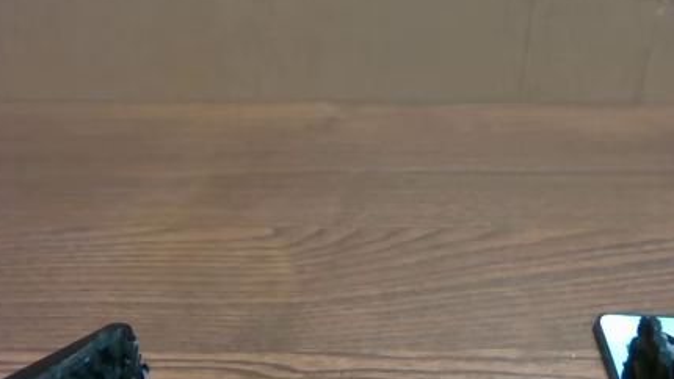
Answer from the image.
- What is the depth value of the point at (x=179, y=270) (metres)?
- About 0.375 m.
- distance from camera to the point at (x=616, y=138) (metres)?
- Depth: 0.506 m.
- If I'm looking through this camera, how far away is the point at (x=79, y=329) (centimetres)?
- The depth is 33.3 cm.
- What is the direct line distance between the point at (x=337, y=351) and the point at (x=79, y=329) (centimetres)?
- That's roughly 16.1 cm.
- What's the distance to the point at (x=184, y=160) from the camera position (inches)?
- 20.1 in, roughly.
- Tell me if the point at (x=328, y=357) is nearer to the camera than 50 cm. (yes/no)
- Yes.
